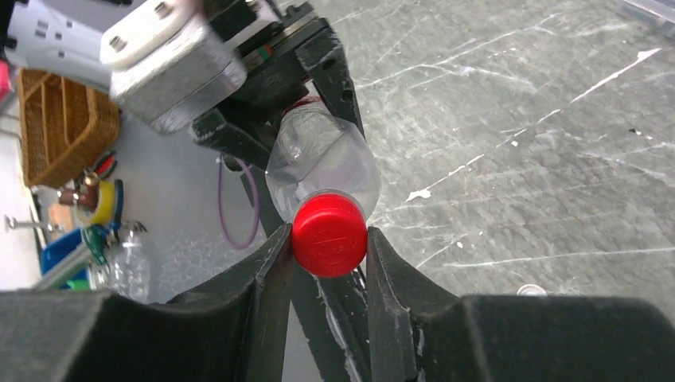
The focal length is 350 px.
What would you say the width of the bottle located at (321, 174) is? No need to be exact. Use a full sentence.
To grasp the bottle located at (321, 174), the gripper must open about 62 mm.
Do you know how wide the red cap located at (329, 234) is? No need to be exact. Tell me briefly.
The red cap located at (329, 234) is roughly 29 mm across.
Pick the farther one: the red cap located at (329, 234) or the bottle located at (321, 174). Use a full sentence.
Depth comparison of the red cap located at (329, 234) and the bottle located at (321, 174): the farther is the bottle.
